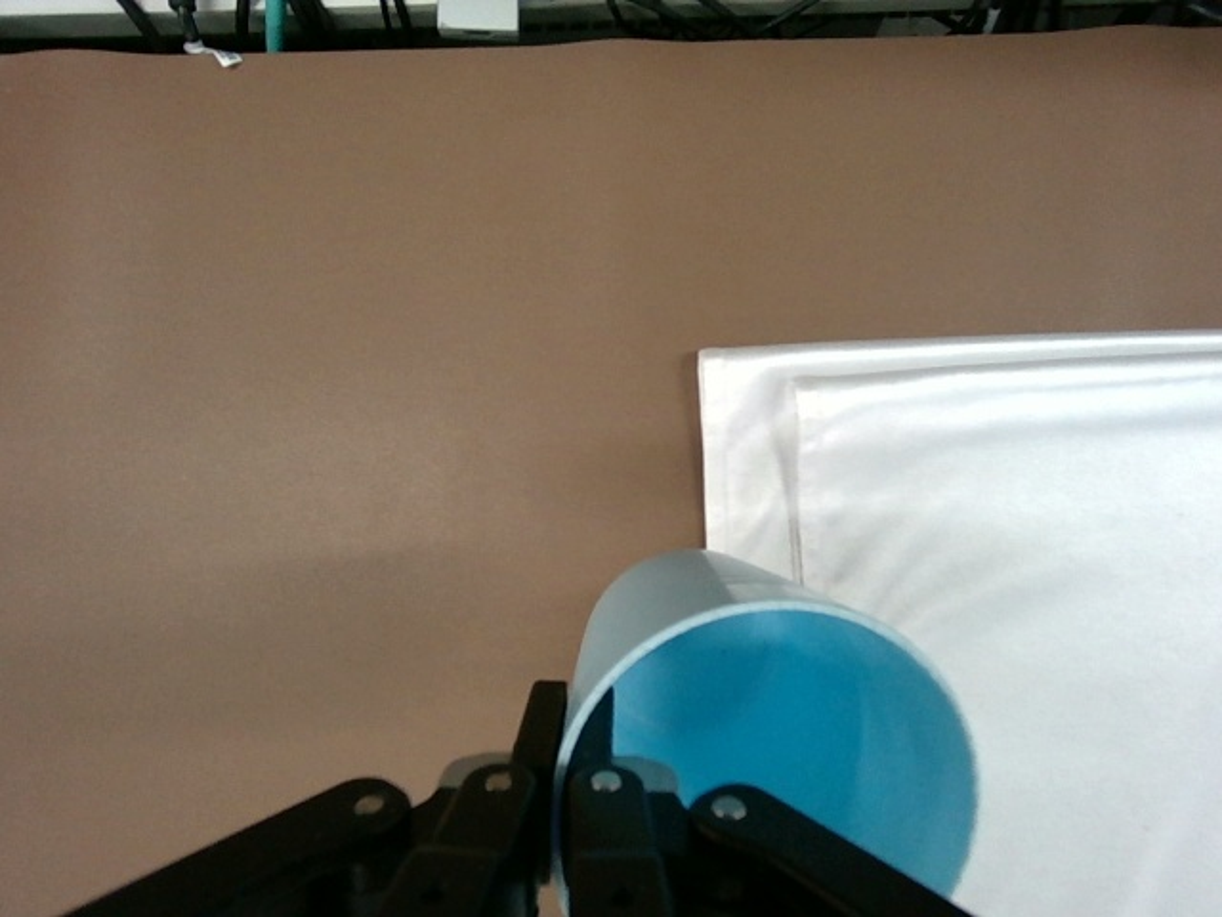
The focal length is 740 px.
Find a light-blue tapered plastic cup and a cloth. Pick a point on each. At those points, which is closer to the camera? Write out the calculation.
Light-blue tapered plastic cup: at (745, 677), depth ≈ 20.3 cm
Cloth: at (1007, 497), depth ≈ 36.0 cm
Compare the depths: 20.3 < 36.0
Closer to the camera: light-blue tapered plastic cup
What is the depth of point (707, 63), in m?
0.362
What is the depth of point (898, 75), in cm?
36.6
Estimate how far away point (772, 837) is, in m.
0.103
